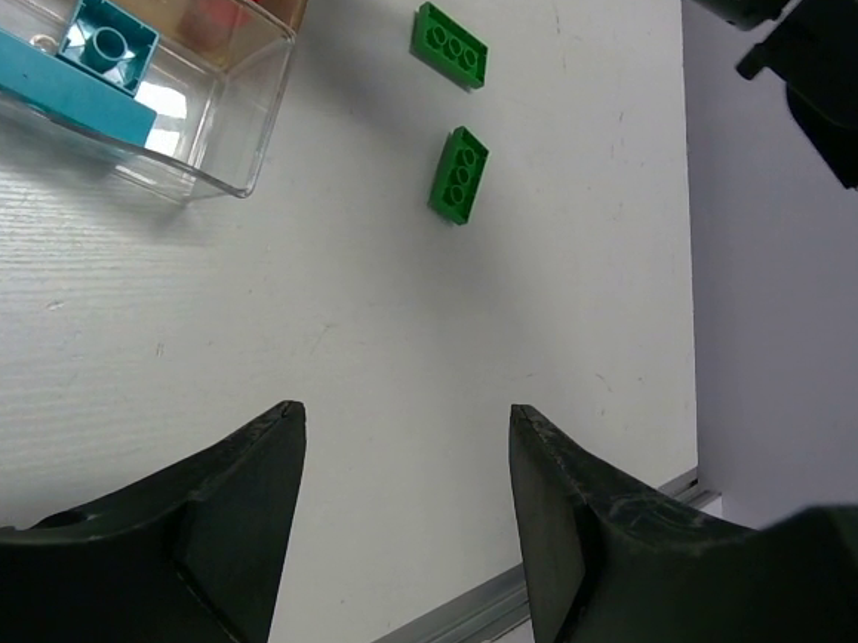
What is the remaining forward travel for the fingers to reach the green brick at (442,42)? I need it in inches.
13.5
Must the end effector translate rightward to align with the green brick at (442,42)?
yes
